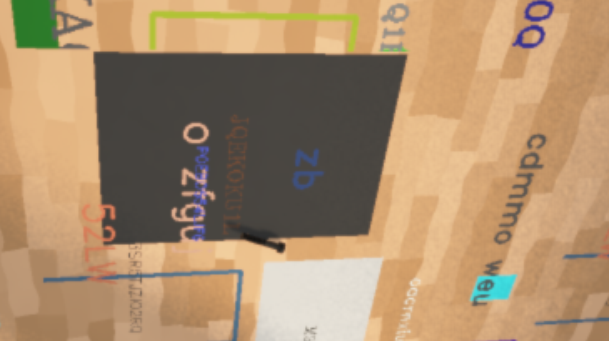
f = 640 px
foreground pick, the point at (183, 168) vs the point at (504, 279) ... the point at (183, 168)
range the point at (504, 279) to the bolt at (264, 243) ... 4.8 inches
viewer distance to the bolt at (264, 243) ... 10.4 inches
